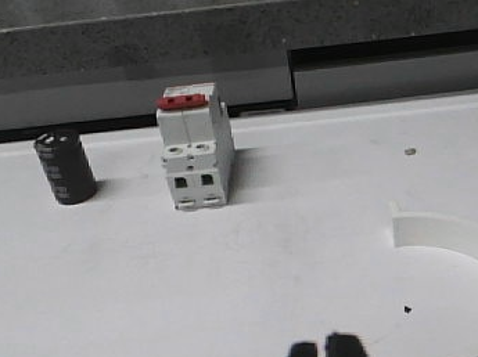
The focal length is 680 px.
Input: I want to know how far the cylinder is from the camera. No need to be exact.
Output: 46cm from the camera.
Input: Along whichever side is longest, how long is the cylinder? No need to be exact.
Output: Around 5cm, longest side.
